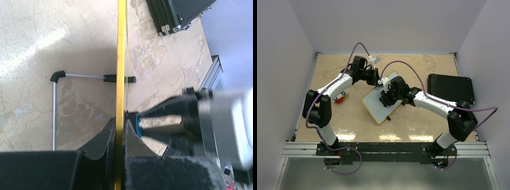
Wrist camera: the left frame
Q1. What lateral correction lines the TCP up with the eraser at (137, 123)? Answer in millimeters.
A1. 20 right

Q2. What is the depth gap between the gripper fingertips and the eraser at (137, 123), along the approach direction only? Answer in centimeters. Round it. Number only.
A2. 4

